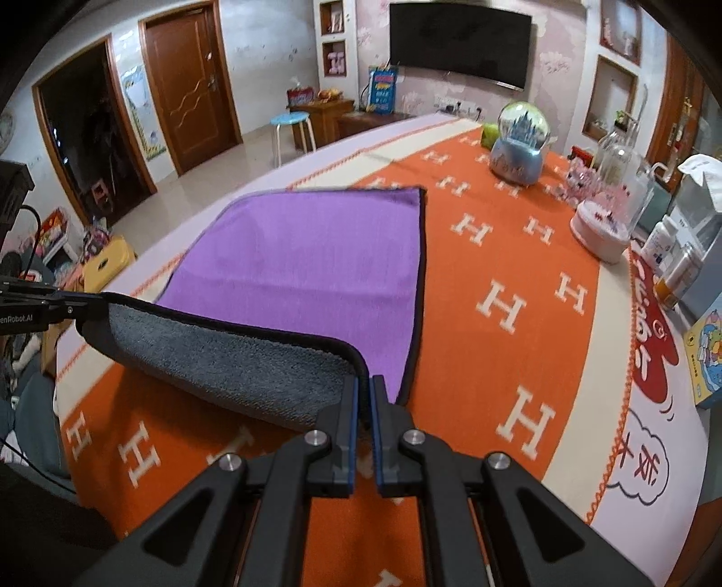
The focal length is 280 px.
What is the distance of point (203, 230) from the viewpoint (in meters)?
0.34

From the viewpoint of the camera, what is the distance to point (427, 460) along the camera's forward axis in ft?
0.21

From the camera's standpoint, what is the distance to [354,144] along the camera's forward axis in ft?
1.65

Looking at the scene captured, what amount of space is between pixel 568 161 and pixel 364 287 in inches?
30.10

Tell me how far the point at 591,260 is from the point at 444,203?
0.24 meters

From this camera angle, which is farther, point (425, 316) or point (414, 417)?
point (425, 316)

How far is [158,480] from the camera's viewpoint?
150mm

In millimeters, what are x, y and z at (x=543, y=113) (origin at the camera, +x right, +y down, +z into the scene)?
(1239, -1341, 1212)

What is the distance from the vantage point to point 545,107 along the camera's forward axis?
46.24 inches

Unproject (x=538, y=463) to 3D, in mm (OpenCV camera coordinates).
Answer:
(137, 119, 159)

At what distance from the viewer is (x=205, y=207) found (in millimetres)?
1836

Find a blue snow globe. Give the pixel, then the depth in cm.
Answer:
(519, 149), 35.9 cm

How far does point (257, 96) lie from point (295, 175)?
3.42 metres

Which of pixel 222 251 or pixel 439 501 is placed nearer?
pixel 439 501

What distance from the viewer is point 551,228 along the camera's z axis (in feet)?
1.08

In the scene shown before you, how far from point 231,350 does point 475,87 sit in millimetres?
2264

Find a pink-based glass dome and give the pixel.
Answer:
(605, 221)

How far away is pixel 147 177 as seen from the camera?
6.673 ft

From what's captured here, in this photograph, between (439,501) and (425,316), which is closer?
(439,501)
